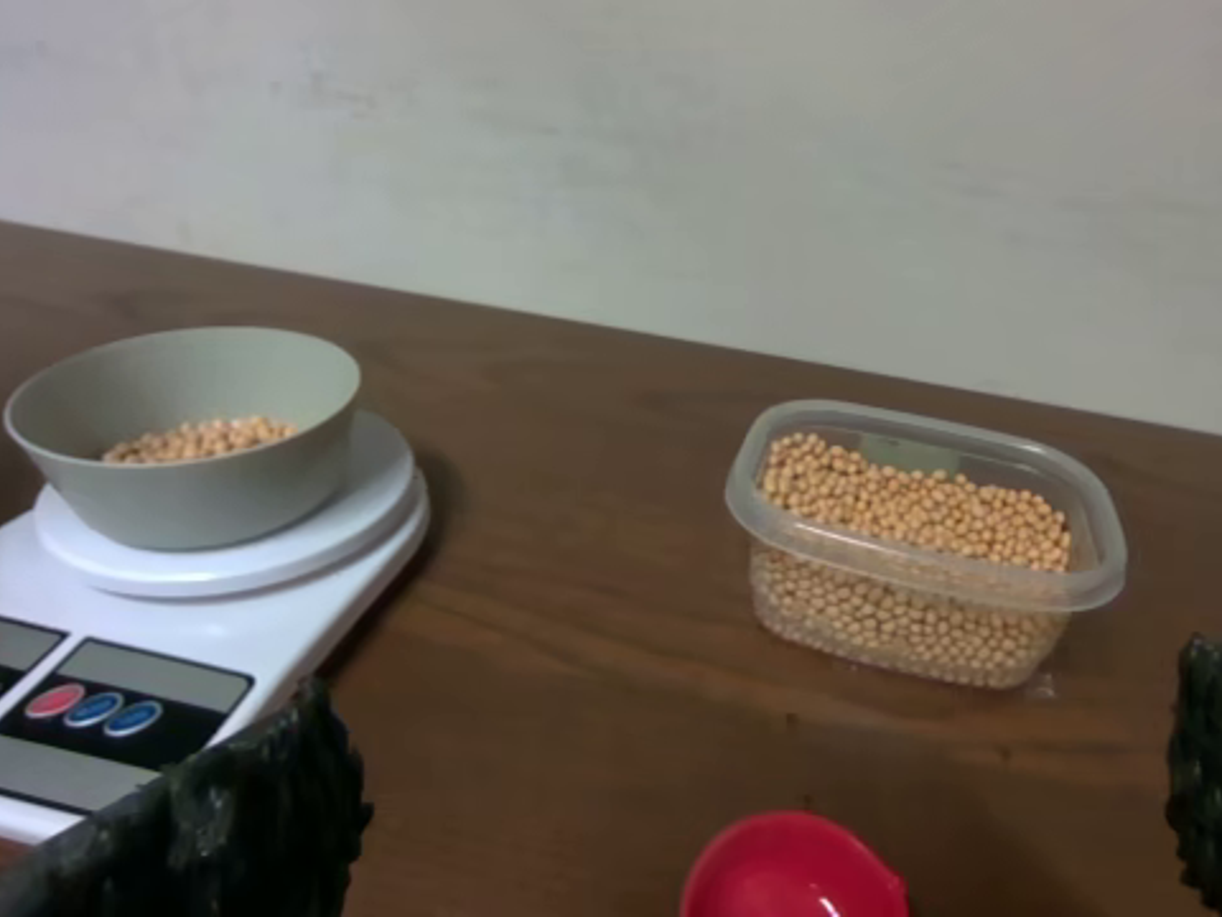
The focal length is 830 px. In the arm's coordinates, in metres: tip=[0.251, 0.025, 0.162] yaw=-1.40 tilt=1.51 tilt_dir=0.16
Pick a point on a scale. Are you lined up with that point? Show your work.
Scale: at (115, 650)
Where the gripper would land if lowered vertically: below the image
Offset right in the image ≈ -0.201 m
Offset up in the image ≈ 0.150 m
Image right, in the arm's axes = (cos(yaw), sin(yaw)) = (cos(-1.40), sin(-1.40)) = (0.170, -0.985)
Image up, in the arm's axes = (-sin(yaw), cos(yaw)) = (0.985, 0.170)
Move = offset right · image right + offset up · image up = -0.201 · (0.170, -0.985) + 0.150 · (0.985, 0.170) = (0.114, 0.223) m
Target = tip + move = (0.251, 0.025) + (0.114, 0.223) = (0.365, 0.248) m
Distance to move = √(0.114² + 0.223²) = 0.250 m
Lined up (within 0.02 m)? 0.250 ≥ 0.02, so no
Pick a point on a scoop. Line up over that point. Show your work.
Scoop: at (787, 867)
Where the gripper would land if lowered vertically: below the image
Offset right in the image ≈ 0.032 m
Offset up in the image ≈ 0.089 m
Image right, in the arm's axes = (cos(yaw), sin(yaw)) = (cos(-1.40), sin(-1.40)) = (0.170, -0.985)
Image up, in the arm's axes = (-sin(yaw), cos(yaw)) = (0.985, 0.170)
Move = offset right · image right + offset up · image up = 0.032 · (0.170, -0.985) + 0.089 · (0.985, 0.170) = (0.093, -0.016) m
Target = tip + move = (0.251, 0.025) + (0.093, -0.016) = (0.344, 0.009) m
Distance to move = √(0.093² + (-0.016)²) = 0.094 m
Lined up to begin with (within 0.02 m)? 0.094 ≥ 0.02, so no
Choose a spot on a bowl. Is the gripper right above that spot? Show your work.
Bowl: at (148, 383)
Where the gripper would land if lowered vertically: below the image
Offset right in the image ≈ -0.246 m
Offset up in the image ≈ 0.257 m
Image right, in the arm's axes = (cos(yaw), sin(yaw)) = (cos(-1.40), sin(-1.40)) = (0.170, -0.985)
Image up, in the arm's axes = (-sin(yaw), cos(yaw)) = (0.985, 0.170)
Move = offset right · image right + offset up · image up = -0.246 · (0.170, -0.985) + 0.257 · (0.985, 0.170) = (0.211, 0.286) m
Target = tip + move = (0.251, 0.025) + (0.211, 0.286) = (0.462, 0.311) m
Distance to move = √(0.211² + 0.286²) = 0.355 m
Lined up (within 0.02 m)? 0.355 ≥ 0.02, so no
